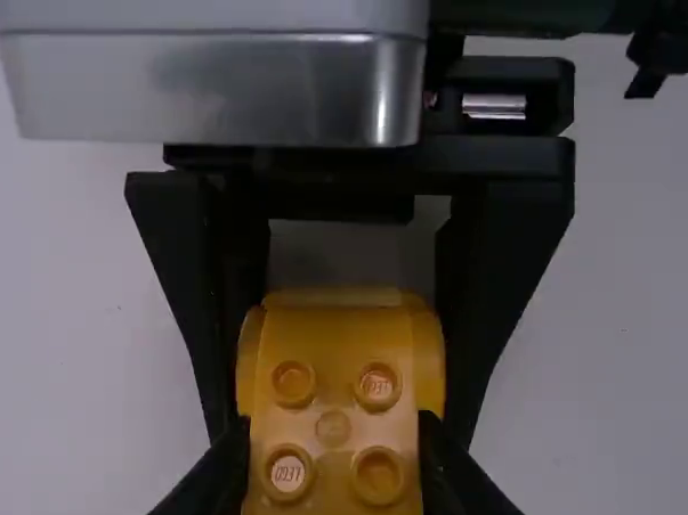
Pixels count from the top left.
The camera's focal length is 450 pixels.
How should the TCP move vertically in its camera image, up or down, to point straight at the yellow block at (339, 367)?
Up
